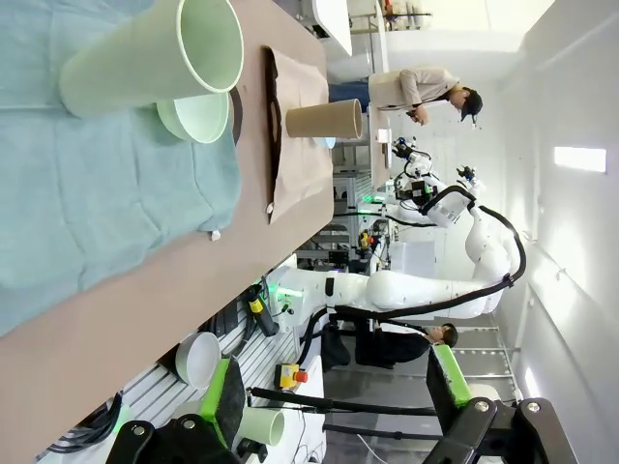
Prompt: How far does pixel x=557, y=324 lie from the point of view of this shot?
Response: The depth is 280 cm.

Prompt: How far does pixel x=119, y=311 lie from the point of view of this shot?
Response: The depth is 34 cm.

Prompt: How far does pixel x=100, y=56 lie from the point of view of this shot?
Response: The depth is 20 cm.

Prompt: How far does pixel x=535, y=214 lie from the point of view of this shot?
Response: The depth is 354 cm.

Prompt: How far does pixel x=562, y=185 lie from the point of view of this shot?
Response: The depth is 290 cm.

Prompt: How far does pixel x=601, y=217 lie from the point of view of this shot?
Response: The depth is 221 cm.

